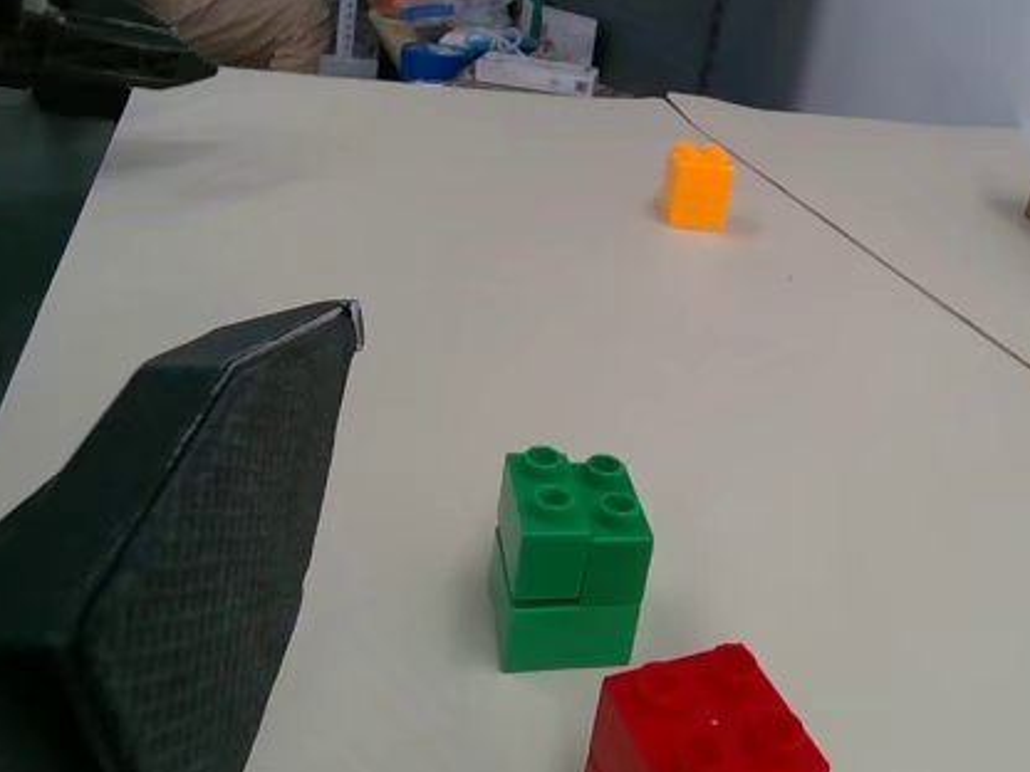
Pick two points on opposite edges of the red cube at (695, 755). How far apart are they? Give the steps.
Real size ~ 4.4 cm
Edges: (588, 755), (823, 755)
Size in the image = 823 - 588 = 235 px
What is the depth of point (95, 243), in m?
0.39
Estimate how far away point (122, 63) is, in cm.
43.4
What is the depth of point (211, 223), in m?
0.42
